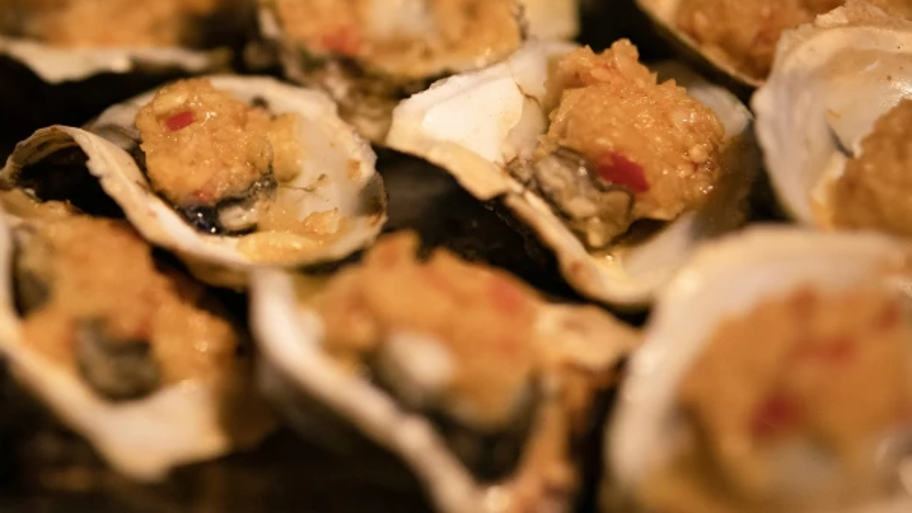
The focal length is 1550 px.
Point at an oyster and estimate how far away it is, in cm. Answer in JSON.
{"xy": [226, 173], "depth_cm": 34.1}
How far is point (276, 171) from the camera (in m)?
0.354
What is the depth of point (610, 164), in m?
0.332
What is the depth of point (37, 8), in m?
0.420
